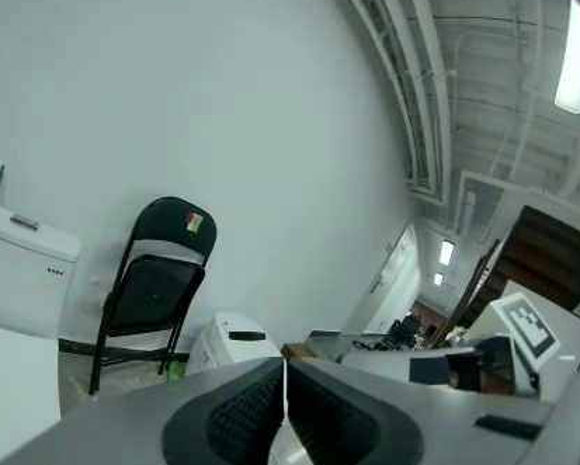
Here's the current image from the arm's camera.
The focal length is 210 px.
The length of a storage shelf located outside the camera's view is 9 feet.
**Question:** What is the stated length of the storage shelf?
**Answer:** The stated length of the storage shelf is 9 feet.

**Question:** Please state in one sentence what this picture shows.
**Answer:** The picture shows a tilted view of an indoor space with a black folding chair against a pale wall, white equipment nearby, and dark gripper fingers in the foreground.

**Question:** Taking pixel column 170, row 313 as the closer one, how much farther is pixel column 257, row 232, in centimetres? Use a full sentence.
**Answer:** Along the optical axis, pixel column 257, row 232 is offset behind pixel column 170, row 313 by 30.6 cm.

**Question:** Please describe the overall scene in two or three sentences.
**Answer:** The scene is a tilted, wide-angle view of a room with a plain pale wall and a high ceiling with exposed pipes and bright lights. A black folding chair stands near the wall, with white objects on either side of it. Two dark gripper fingers extend over a grey surface in the foreground, and a white block bearing a black-and-white square marker is at the right.

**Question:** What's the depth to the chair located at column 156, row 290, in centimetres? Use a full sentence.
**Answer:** The chair located at column 156, row 290 lies at roughly 86.4 cm from the camera.

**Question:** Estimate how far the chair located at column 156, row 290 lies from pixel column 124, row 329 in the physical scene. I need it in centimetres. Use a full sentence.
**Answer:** Between pixel column 124, row 329 and the chair located at column 156, row 290, the distance is 25.4 cm.

